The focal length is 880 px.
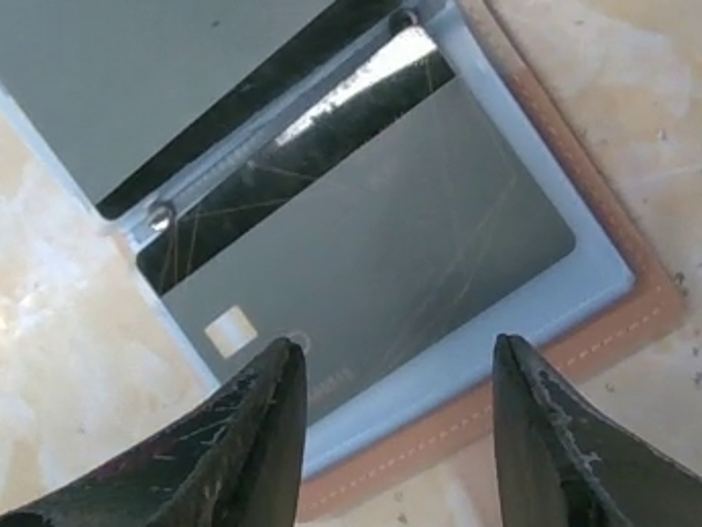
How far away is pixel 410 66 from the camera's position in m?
0.169

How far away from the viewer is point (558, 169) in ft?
0.545

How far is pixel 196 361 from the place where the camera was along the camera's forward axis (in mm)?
203

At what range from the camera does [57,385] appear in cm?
23.5

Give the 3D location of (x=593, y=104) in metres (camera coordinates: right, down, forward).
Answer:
(0.048, -0.031, 0.170)

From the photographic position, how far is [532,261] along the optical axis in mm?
171

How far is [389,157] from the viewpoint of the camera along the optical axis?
0.575 feet

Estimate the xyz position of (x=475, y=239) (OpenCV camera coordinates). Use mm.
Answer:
(25, -5, 173)

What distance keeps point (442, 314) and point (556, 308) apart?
0.023m

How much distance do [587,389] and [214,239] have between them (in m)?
0.086

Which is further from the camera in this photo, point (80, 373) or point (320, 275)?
point (80, 373)

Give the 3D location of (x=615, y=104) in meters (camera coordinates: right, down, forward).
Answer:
(0.052, -0.031, 0.168)

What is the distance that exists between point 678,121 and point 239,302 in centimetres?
9.9

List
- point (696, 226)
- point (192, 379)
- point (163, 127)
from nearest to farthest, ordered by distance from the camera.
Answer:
1. point (696, 226)
2. point (163, 127)
3. point (192, 379)

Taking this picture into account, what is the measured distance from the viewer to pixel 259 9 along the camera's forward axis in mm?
174

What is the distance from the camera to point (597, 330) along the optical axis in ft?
0.586

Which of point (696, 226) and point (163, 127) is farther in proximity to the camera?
point (163, 127)

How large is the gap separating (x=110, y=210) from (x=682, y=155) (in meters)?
0.122

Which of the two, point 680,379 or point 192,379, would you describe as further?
point 192,379

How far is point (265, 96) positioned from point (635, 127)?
7.4 centimetres

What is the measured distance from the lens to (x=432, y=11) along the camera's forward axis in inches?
6.57

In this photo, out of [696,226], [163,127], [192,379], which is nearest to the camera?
[696,226]

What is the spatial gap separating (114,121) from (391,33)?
64mm
